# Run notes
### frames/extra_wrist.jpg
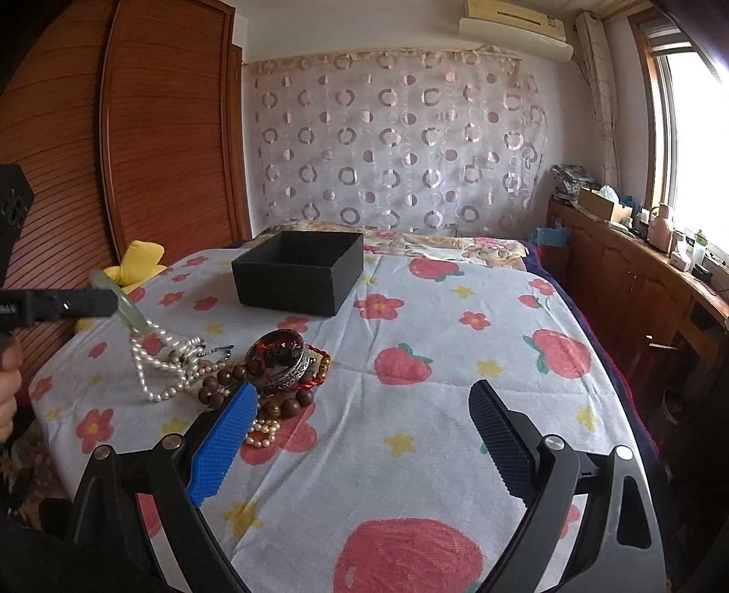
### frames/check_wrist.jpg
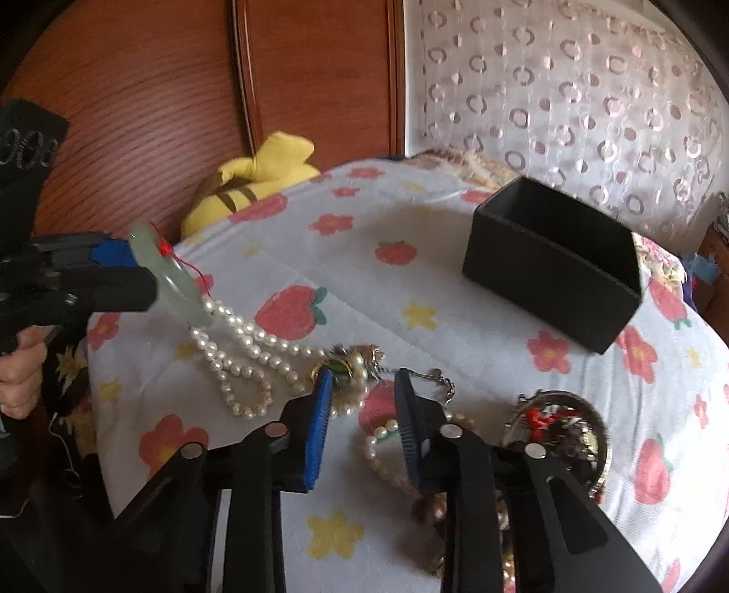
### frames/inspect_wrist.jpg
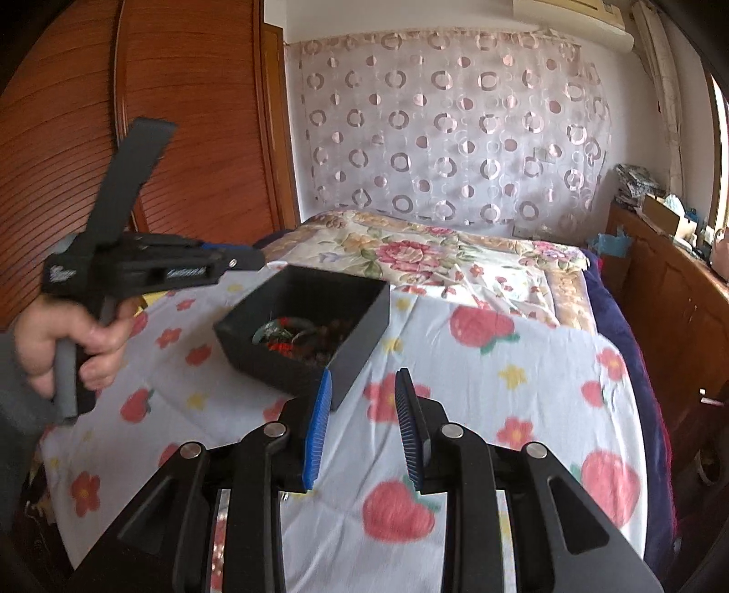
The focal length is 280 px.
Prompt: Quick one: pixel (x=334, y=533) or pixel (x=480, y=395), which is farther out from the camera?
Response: Pixel (x=480, y=395).

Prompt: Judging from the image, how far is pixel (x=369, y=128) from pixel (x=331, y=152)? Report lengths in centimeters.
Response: 36.0 centimeters.

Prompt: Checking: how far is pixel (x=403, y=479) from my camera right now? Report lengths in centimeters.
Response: 16.8 centimeters.

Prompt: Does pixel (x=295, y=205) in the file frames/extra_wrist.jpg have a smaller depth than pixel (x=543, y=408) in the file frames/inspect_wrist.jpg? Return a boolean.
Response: False

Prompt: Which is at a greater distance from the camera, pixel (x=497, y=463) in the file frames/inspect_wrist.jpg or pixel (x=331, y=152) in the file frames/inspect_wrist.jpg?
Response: Pixel (x=331, y=152) in the file frames/inspect_wrist.jpg.

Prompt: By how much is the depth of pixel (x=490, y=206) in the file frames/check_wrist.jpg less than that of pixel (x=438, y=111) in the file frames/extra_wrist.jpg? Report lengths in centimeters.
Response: 142.7 centimeters.

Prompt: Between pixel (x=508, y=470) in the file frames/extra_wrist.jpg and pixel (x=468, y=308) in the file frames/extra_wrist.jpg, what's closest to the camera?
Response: Pixel (x=508, y=470) in the file frames/extra_wrist.jpg.

